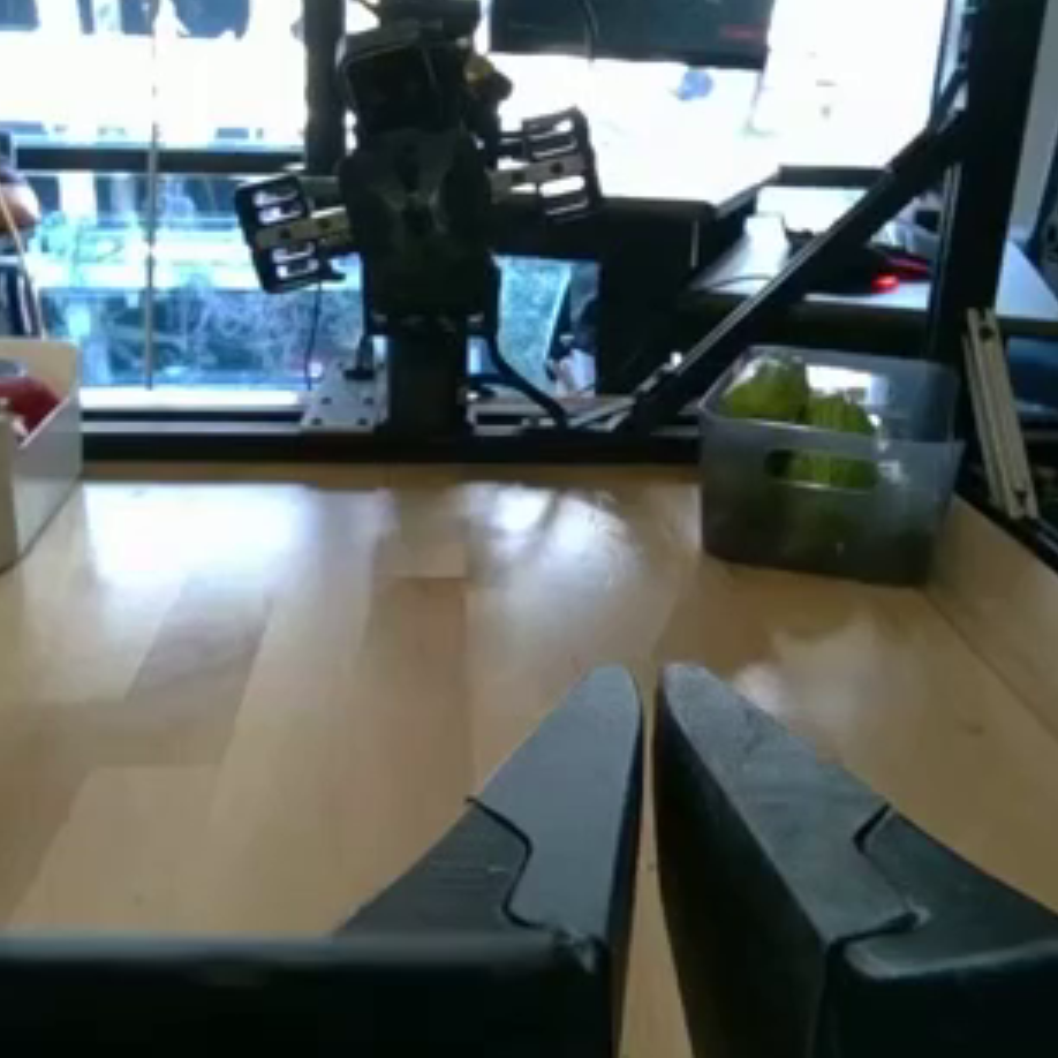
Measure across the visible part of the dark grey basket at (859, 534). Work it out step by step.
True size ≈ 13.0 cm
Edges: (702, 451), (953, 477)
Apparent size = √((953 - 702)² + (477 - 451)²) = 252 px
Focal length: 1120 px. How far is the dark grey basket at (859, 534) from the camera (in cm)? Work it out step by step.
Distance from the camera = focal length × true size / apparent size = 1120 × 13.0 / 252 = 57.8 cm
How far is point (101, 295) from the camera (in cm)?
340.6
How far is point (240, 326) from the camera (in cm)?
345.6
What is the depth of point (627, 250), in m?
1.09
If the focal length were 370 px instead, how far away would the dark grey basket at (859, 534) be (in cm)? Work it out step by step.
Distance from the camera = focal length × true size / apparent size = 370 × 13.0 / 252 = 19.1 cm
